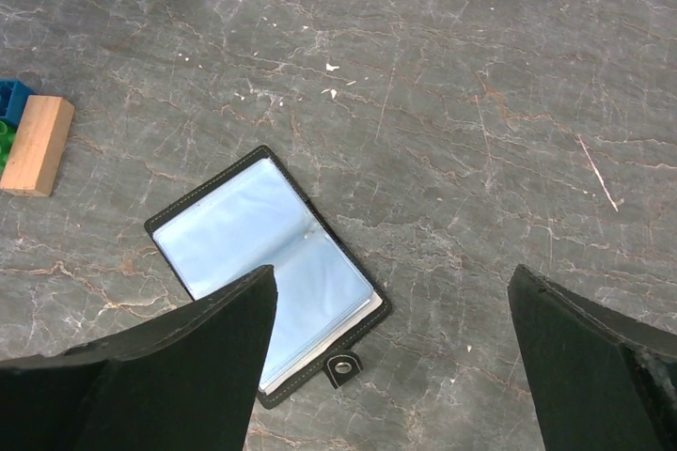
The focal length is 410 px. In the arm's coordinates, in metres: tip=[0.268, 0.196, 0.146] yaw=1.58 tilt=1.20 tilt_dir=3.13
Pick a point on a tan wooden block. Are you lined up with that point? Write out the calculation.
Tan wooden block: at (42, 131)
Where the gripper would land if lowered straight down: (383, 310)
Error right in the image ≈ -0.249 m
Error up in the image ≈ 0.126 m
Image right, in the arm's axes = (cos(yaw), sin(yaw)) = (cos(1.58), sin(1.58)) = (-0.009, 1.000)
Image up, in the arm's axes = (-sin(yaw), cos(yaw)) = (-1.000, -0.009)
Move = error right × image right + error up × image up = -0.249 × (-0.009, 1.000) + 0.126 × (-1.000, -0.009) = (-0.124, -0.250) m
Target = tip + move = (0.268, 0.196) + (-0.124, -0.250) = (0.144, -0.054) m
Distance to move = √((-0.124)² + (-0.250)²) = 0.279 m
Lined up (within 0.02 m)? 0.279 ≥ 0.02, so no
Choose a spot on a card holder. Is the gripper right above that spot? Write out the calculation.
Card holder: at (244, 223)
Where the gripper would land if lowered straight down: (383, 310)
Error right in the image ≈ -0.098 m
Error up in the image ≈ 0.060 m
Image right, in the arm's axes = (cos(yaw), sin(yaw)) = (cos(1.58), sin(1.58)) = (-0.009, 1.000)
Image up, in the arm's axes = (-sin(yaw), cos(yaw)) = (-1.000, -0.009)
Move = error right × image right + error up × image up = -0.098 × (-0.009, 1.000) + 0.060 × (-1.000, -0.009) = (-0.059, -0.099) m
Target = tip + move = (0.268, 0.196) + (-0.059, -0.099) = (0.209, 0.097) m
Distance to move = √((-0.059)² + (-0.099)²) = 0.115 m
Lined up (within 0.02 m)? 0.115 ≥ 0.02, so no
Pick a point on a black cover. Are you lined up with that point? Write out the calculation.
Black cover: at (270, 398)
Where the gripper would land if lowered straight down: (383, 310)
Error right in the image ≈ -0.073 m
Error up in the image ≈ -0.055 m
Image right, in the arm's axes = (cos(yaw), sin(yaw)) = (cos(1.58), sin(1.58)) = (-0.009, 1.000)
Image up, in the arm's axes = (-sin(yaw), cos(yaw)) = (-1.000, -0.009)
Move = error right × image right + error up × image up = -0.073 × (-0.009, 1.000) + (-0.055) × (-1.000, -0.009) = (0.056, -0.073) m
Target = tip + move = (0.268, 0.196) + (0.056, -0.073) = (0.324, 0.123) m
Distance to move = √(0.056² + (-0.073)²) = 0.092 m
Lined up (within 0.02 m)? 0.092 ≥ 0.02, so no
